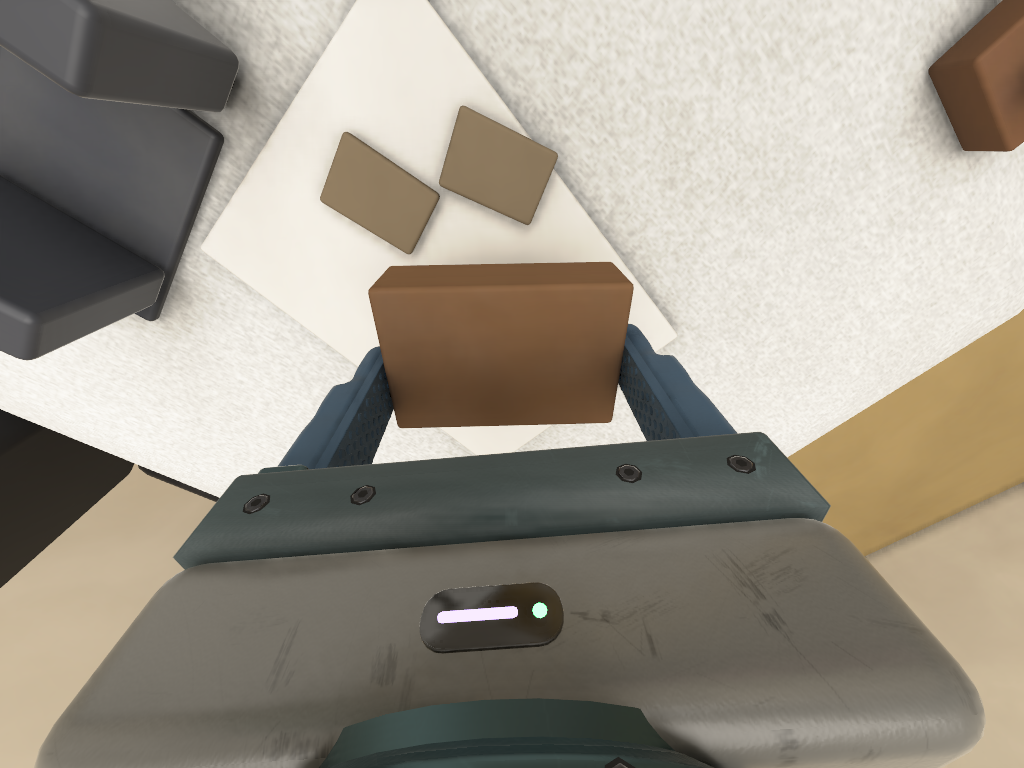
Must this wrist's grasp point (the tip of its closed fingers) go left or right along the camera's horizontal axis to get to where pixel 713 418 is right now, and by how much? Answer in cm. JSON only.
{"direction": "right", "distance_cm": 5.7}

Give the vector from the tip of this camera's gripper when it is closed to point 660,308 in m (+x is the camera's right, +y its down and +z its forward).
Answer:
(0.094, -0.034, 0.066)

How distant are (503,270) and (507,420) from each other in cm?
5.9

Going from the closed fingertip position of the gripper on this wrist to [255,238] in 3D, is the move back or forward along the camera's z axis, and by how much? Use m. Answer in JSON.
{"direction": "forward", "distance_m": 0.031}

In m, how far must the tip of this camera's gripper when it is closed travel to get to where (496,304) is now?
0.04

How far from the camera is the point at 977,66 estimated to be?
6.05 inches

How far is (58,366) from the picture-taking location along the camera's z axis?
0.24 m

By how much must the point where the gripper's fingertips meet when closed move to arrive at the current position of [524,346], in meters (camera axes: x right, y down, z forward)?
(0.008, -0.001, -0.026)

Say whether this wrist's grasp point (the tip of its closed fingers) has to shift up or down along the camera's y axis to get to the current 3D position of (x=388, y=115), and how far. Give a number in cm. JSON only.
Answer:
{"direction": "up", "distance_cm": 10.8}

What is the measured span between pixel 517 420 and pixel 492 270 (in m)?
0.06

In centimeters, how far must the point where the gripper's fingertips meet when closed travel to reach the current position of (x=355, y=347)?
11.3

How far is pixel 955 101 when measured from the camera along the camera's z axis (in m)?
0.17

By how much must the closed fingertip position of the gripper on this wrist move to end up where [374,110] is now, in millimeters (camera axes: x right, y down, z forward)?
(-57, -109, 4)

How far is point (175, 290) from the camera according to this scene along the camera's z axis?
216mm

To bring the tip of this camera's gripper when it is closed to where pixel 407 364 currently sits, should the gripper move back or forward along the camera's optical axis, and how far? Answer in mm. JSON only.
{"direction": "back", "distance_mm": 23}

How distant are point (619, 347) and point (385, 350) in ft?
0.28

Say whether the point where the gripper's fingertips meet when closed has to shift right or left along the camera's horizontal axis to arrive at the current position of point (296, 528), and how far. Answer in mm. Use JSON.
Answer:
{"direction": "left", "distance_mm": 35}

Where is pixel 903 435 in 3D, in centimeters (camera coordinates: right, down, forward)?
(138.8, 18.3, 133.7)

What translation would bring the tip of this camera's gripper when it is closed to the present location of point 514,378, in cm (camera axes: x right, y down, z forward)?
(0.5, 1.0, -1.9)

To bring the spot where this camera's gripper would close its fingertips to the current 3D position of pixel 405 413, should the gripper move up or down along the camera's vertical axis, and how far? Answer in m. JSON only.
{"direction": "down", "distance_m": 0.024}
